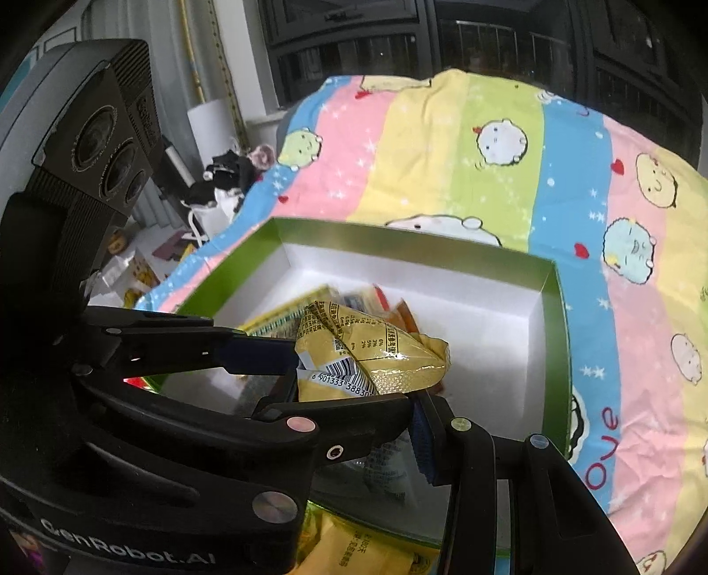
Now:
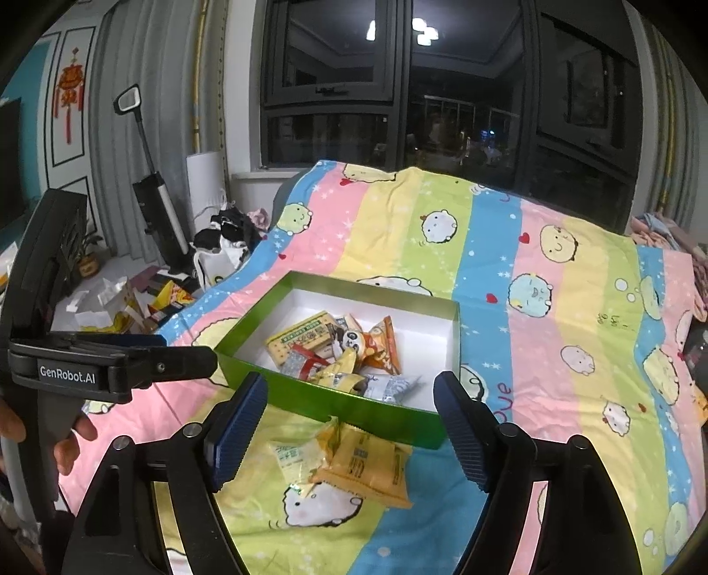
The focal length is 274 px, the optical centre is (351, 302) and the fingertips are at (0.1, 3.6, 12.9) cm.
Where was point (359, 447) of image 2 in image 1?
[342, 566]
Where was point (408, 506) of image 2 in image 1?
out of view
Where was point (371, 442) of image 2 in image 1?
[367, 556]
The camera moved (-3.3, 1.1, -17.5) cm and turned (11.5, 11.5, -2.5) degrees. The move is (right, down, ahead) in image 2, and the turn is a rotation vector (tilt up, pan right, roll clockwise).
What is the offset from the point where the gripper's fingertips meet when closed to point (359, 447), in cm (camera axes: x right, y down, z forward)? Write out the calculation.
Match in image 1: (342, 566)
Lens distortion: too large to triangulate
Estimated depth ≈ 22.8 cm
Right of the camera ≈ 0.7 cm
Down from the camera ≈ 13.4 cm
From the fingertips = (right, down, depth) − fingertips = (0.7, 13.4, 22.8) − (0.1, 3.6, 12.9) = (0.6, 9.8, 9.9) cm
Between the fingers? no
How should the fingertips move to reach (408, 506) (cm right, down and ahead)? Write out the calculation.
Match in image 1: out of view, so can't triangulate
Estimated depth ≈ 17.6 cm
Right of the camera ≈ 4.7 cm
Down from the camera ≈ 16.8 cm
From the fingertips = (right, down, depth) − fingertips = (4.7, 16.8, 17.6) − (0.1, 3.6, 12.9) = (4.6, 13.2, 4.7) cm
Between the fingers? no
